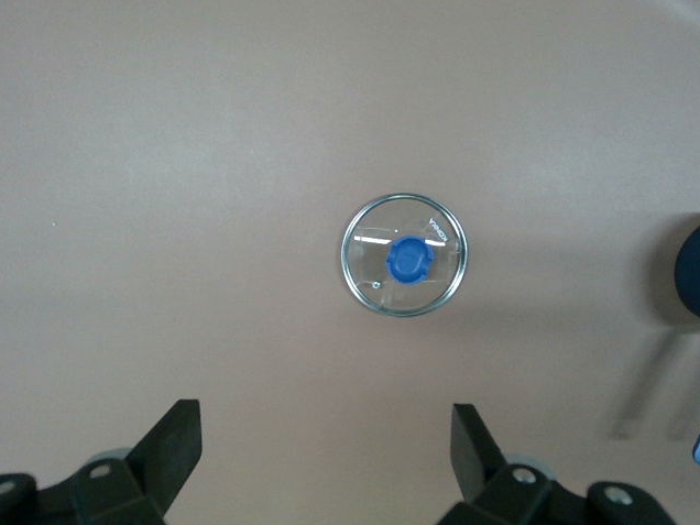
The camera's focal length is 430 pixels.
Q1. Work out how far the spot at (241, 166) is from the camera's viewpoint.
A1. Depth: 57.6 cm.

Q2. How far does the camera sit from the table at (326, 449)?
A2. It's about 63.2 cm away.

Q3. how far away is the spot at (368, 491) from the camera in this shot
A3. It's 64.2 cm away.

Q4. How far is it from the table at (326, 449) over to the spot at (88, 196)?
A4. Best guess: 49.1 cm.

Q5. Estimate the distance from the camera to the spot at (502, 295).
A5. Its depth is about 60.4 cm.

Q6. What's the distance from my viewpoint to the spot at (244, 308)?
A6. 60.2 cm or so.

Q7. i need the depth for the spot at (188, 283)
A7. It's about 59.6 cm away.

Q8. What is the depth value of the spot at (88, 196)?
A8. The camera is 57.8 cm from the spot at (88, 196).

